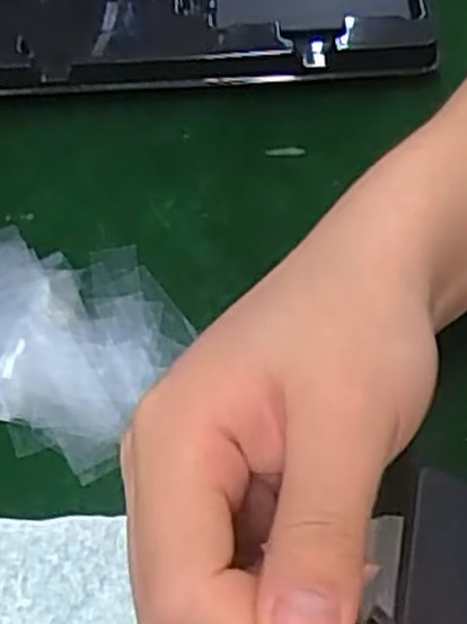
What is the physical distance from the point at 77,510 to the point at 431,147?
0.514 feet

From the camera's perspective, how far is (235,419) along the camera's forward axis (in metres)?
0.174

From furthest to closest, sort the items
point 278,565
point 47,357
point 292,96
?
1. point 292,96
2. point 47,357
3. point 278,565

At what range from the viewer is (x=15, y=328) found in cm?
31.5

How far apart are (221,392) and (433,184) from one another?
0.299ft

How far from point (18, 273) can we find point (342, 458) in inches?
7.86

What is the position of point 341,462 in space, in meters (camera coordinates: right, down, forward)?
(0.021, 0.030, 0.166)

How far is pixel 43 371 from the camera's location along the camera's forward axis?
1.002 ft

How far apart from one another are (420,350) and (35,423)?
15.6 centimetres

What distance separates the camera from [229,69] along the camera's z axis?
368mm

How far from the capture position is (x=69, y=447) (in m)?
0.290

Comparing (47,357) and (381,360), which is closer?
(381,360)

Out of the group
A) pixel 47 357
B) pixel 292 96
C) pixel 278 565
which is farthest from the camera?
pixel 292 96

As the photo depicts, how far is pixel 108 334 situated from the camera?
0.314 m

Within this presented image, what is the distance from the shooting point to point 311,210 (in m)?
0.346

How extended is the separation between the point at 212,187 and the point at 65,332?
0.283 ft

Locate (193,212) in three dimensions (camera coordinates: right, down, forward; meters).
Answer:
(-0.015, -0.040, 0.347)

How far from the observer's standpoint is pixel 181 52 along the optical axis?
0.368m

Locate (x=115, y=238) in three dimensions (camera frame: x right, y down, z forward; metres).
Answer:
(-0.045, -0.028, 0.340)

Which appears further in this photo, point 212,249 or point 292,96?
point 292,96

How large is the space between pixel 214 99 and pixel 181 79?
1.6 cm

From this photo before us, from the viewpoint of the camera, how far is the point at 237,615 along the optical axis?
0.159 meters

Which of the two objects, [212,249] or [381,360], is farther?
[212,249]
